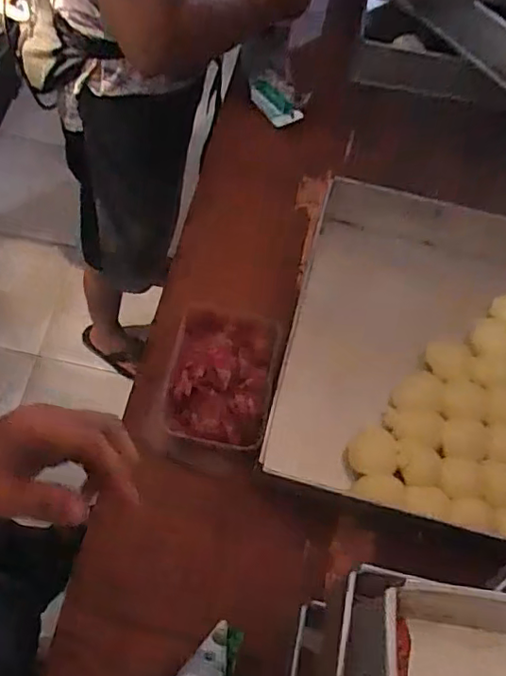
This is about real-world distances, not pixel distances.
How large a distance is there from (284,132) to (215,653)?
730 mm

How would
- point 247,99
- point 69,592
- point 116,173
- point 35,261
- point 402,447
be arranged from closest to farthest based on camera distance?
point 69,592, point 402,447, point 247,99, point 116,173, point 35,261

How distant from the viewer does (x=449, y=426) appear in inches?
25.97

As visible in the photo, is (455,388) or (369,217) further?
(369,217)

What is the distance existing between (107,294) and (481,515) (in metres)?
1.303

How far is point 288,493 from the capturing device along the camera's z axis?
56.8 cm

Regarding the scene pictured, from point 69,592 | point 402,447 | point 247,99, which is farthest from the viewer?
point 247,99

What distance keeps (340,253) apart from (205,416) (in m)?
0.363

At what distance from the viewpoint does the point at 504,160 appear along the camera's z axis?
1.186 m

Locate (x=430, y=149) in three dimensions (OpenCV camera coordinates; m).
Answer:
(0.309, -0.324, 1.166)

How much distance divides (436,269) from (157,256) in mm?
546

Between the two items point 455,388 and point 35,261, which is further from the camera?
point 35,261

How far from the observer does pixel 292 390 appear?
80.4 centimetres

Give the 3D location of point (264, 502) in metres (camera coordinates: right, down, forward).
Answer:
(0.011, 0.174, 0.571)

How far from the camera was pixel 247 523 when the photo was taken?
0.568 metres

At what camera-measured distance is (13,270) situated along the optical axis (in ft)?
5.806

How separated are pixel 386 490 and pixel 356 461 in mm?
44

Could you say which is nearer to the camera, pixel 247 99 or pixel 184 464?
pixel 184 464

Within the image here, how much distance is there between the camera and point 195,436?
1.931 ft

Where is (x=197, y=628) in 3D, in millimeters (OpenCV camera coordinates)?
(-54, 292, 520)

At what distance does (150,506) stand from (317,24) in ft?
3.109

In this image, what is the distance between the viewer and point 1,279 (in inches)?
69.21

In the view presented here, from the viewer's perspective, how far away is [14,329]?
1.706 meters
